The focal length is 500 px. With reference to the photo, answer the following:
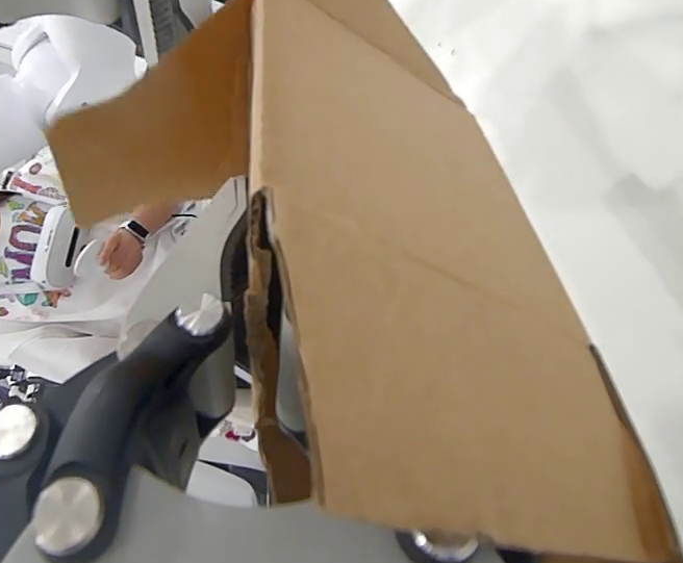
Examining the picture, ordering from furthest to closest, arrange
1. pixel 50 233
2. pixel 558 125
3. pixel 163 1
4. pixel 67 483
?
pixel 50 233 → pixel 558 125 → pixel 163 1 → pixel 67 483

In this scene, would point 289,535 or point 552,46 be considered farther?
point 552,46

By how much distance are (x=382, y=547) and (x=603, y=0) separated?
0.967 feet

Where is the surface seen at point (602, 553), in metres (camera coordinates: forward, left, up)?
(0.081, -0.037, -0.038)

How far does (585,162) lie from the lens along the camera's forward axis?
0.864 feet

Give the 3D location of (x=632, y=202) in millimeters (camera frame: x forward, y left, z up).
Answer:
(241, -136, 37)

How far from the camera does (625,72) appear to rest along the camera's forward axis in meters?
0.243

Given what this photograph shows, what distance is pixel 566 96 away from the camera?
0.274 m

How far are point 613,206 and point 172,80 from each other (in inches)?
8.43

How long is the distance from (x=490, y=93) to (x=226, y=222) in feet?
0.922

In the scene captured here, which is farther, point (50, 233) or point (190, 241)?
point (50, 233)

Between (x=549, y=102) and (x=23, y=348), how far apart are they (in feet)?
3.047

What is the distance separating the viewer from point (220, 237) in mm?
100

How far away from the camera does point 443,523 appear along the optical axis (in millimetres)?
69

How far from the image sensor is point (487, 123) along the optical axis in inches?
12.88

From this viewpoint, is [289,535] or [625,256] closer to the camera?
[289,535]

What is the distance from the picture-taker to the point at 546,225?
28.5cm

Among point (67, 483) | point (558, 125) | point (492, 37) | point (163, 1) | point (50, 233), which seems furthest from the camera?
point (50, 233)

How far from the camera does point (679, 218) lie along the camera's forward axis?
222 millimetres

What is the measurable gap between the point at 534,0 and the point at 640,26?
82mm

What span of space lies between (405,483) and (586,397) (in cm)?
5.3

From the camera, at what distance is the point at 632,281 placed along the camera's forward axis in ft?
0.789

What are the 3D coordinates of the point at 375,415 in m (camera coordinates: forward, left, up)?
(0.072, -0.004, -0.017)
